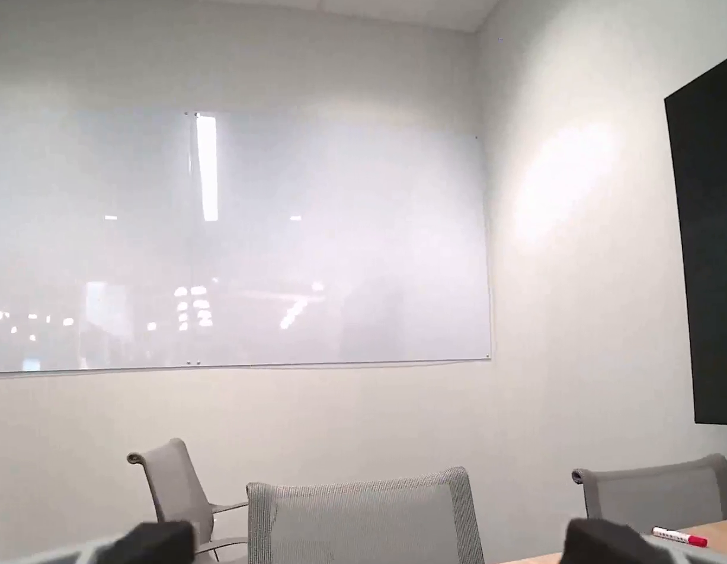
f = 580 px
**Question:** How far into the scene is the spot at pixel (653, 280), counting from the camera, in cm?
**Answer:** About 189.4 cm from the camera.

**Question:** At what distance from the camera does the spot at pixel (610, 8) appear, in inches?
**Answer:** That's 85.0 in.

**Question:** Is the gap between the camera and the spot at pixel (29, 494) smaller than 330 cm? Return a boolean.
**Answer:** true

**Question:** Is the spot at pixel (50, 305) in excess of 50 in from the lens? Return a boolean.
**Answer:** true

